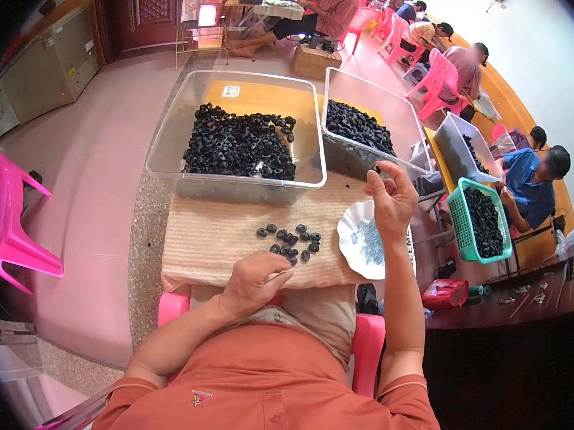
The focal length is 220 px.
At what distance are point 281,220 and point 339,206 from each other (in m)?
0.146

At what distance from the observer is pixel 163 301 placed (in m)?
0.357

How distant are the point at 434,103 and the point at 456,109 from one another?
0.728 feet

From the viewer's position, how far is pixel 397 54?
207.3 cm

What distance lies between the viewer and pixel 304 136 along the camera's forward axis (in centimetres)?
53.0

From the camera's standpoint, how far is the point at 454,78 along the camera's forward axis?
3.795 ft

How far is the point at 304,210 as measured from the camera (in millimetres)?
485

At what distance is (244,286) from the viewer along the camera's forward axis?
0.319 metres

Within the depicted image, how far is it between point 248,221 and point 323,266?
7.09 inches

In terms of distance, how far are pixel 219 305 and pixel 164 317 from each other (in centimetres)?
13.8

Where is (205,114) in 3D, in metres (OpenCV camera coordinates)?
(-0.210, -0.254, 0.493)

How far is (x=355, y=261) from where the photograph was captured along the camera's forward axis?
1.503 ft

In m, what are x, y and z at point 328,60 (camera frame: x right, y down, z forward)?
(0.289, -1.142, 1.313)

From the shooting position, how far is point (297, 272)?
1.428ft

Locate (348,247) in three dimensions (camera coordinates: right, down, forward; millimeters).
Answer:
(134, 71, 467)

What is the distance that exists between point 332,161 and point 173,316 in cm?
53.2

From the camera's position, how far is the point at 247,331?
34.9cm

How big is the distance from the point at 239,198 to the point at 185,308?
9.92 inches
